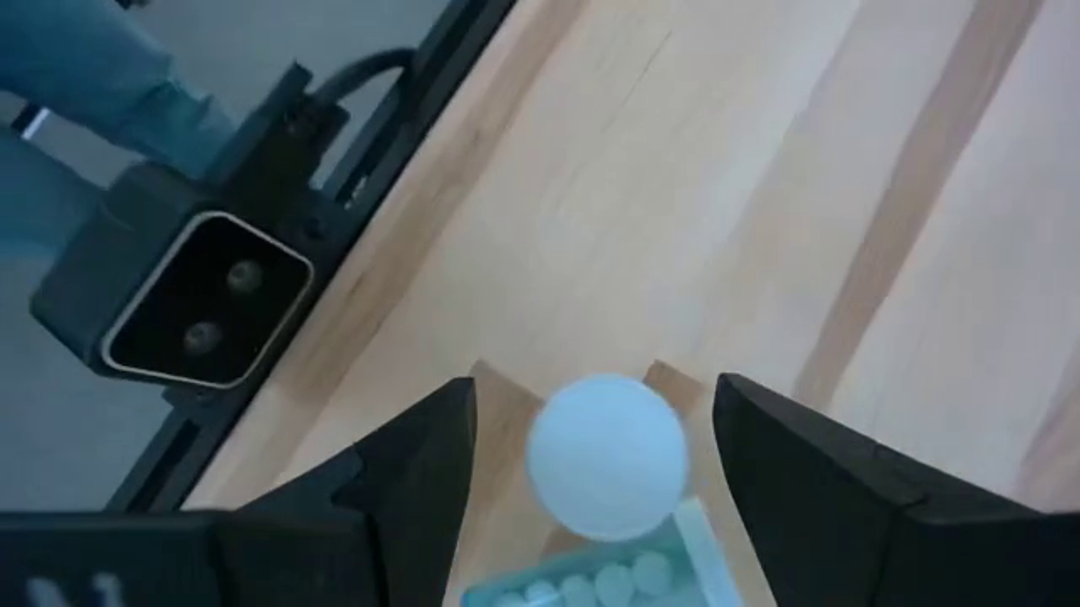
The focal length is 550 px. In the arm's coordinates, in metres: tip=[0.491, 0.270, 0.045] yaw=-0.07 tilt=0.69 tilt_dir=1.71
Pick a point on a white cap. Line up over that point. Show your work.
White cap: pixel (604, 452)
Going straight down, the gripper lands at: (597, 398)
Gap right in the picture ≈ 0.002 m
Gap up in the picture ≈ -0.011 m
Picture right, in the arm's axes = (cos(yaw), sin(yaw)) = (cos(-0.07), sin(-0.07)) = (0.998, -0.070)
Picture up, in the arm's axes = (-sin(yaw), cos(yaw)) = (0.070, 0.998)
Move = gap right × picture right + gap up × picture up = 0.002 × (0.998, -0.070) + (-0.011) × (0.070, 0.998) = (0.001, -0.011) m
Goal = tip + move = (0.491, 0.270) + (0.001, -0.011) = (0.492, 0.259) m
Distance to move = √(0.001² + (-0.011)²) = 0.011 m
Lined up already (within 0.02 m)? 0.011 < 0.02, so yes
